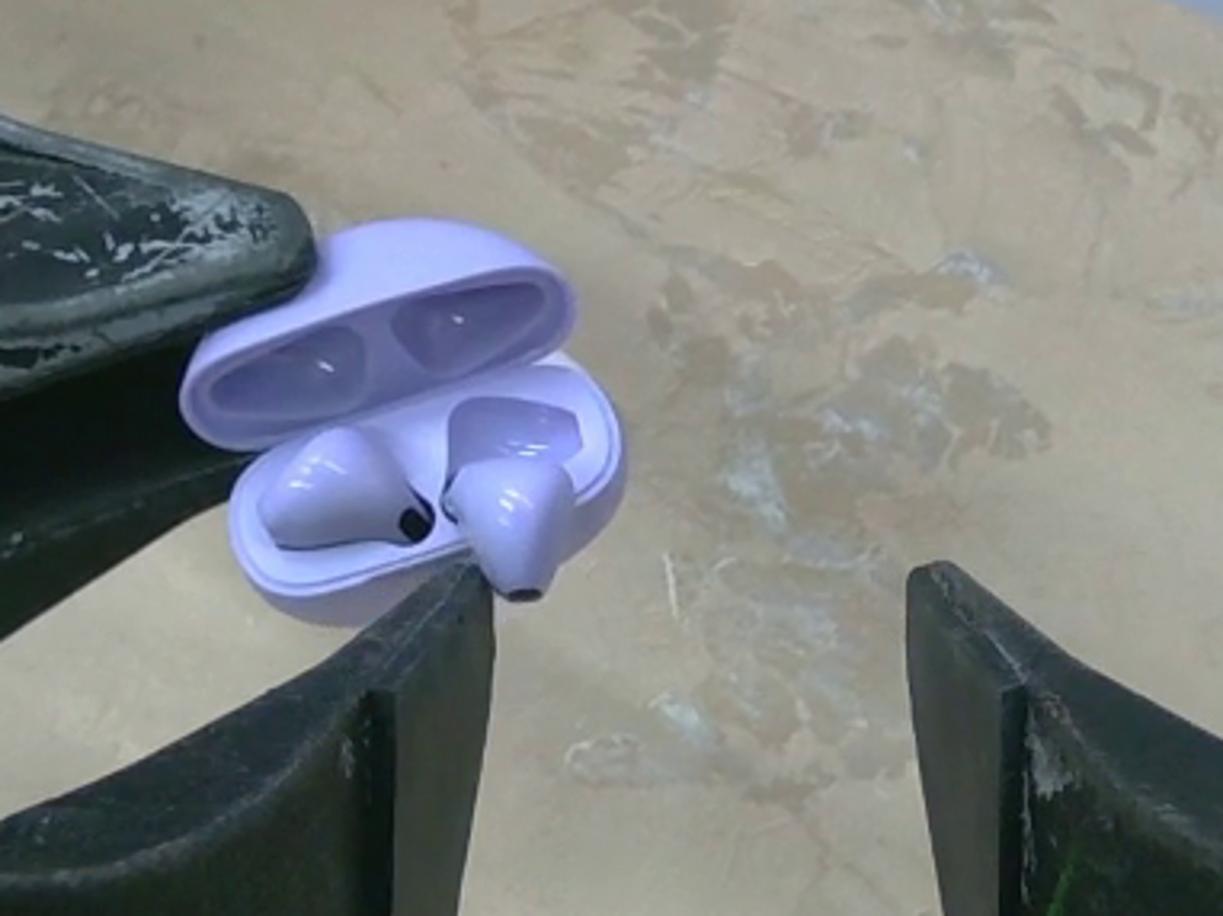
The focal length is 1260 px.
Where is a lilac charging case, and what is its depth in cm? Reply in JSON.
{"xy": [421, 318], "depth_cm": 15.0}
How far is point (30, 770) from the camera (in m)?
0.332
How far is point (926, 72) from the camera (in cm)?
43.4
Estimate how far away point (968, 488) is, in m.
0.367
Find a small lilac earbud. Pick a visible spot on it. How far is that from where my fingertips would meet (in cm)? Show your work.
Where the fingertips would meet: pixel (699, 589), depth ≈ 15.0 cm
Small lilac earbud: pixel (344, 488), depth ≈ 14.5 cm
Ahead = object depth - fingertip depth = 14.5 - 15.0 = -0.5 cm
Right of the fingertips ≈ -4.1 cm
Down from the fingertips ≈ -1.2 cm
Distance = √(ahead² + right² + down²) = √((-0.5)² + (-4.1)² + (-1.2)²) = 4.3 cm
